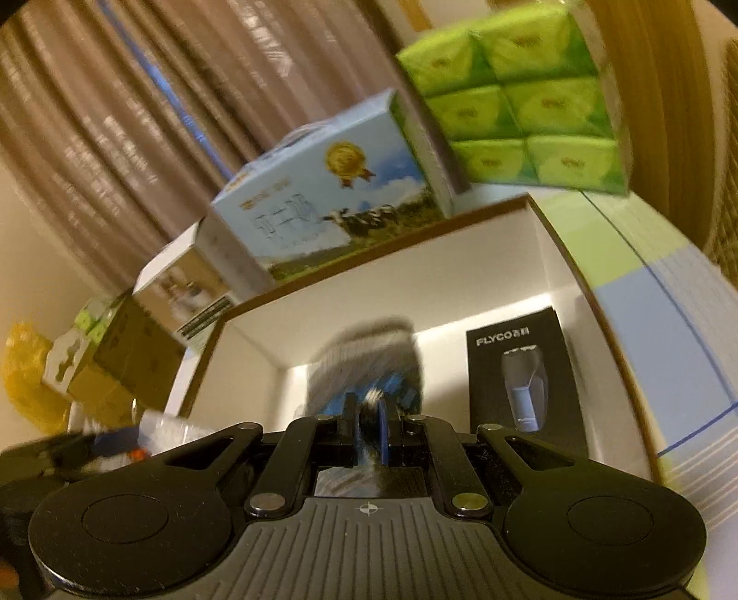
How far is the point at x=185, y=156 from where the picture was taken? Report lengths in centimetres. I'd say 110 centimetres.
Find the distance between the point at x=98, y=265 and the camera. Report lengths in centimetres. Roughly 136 centimetres from the viewpoint.
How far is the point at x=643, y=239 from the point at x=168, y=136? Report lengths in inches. Looks like 57 inches.
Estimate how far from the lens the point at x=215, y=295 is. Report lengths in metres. Depth: 0.46 metres.
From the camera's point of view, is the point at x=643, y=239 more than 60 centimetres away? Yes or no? No.
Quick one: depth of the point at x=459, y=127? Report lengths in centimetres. The point at x=459, y=127 sits about 43 centimetres away.
